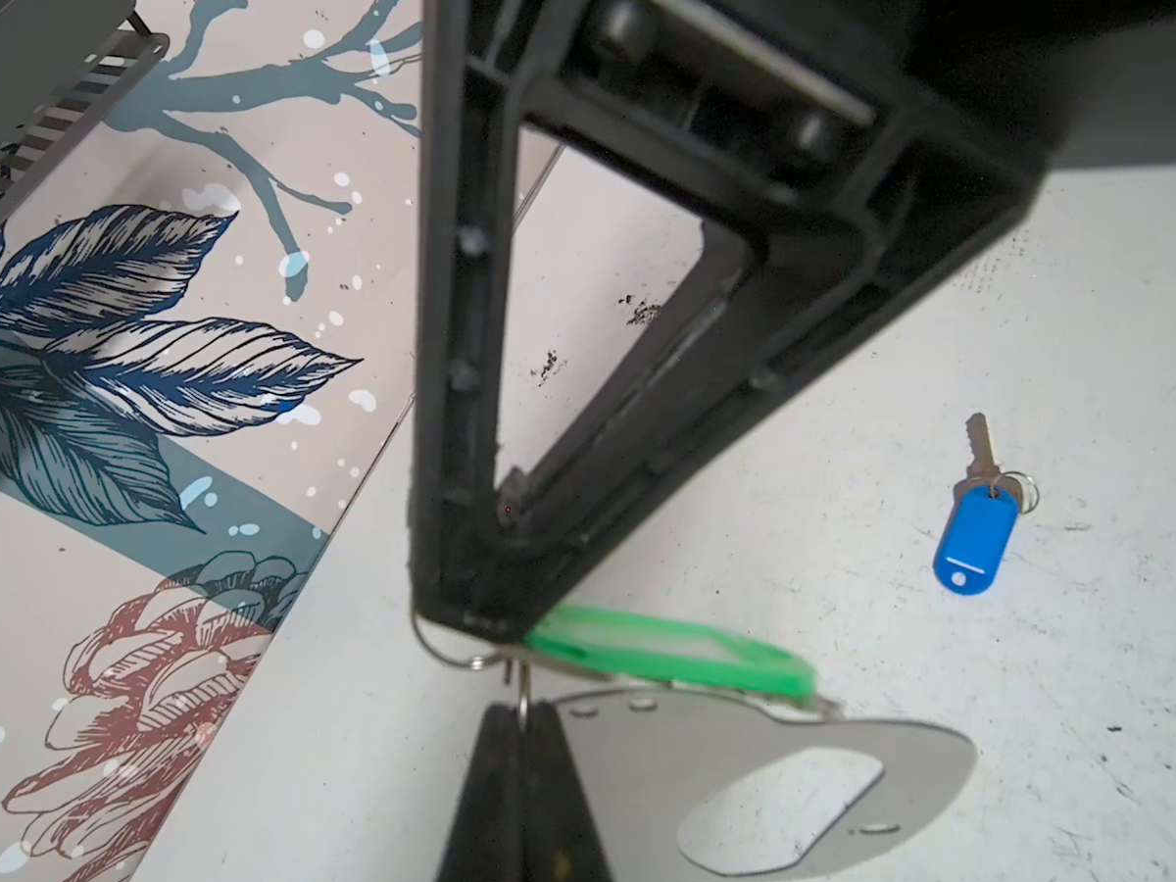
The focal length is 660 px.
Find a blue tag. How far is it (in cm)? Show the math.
Location: (980, 529)
Edges: (955, 592), (992, 495)
Apparent size = √((992 - 955)² + (592 - 495)²) = 104 px
Physical size ≈ 4.4 cm
Depth = focal length × physical size / apparent size = 660 × 4.4 / 104 = 27.9 cm
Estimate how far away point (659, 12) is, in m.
0.057
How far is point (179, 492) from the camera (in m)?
0.529
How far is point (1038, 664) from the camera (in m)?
0.257
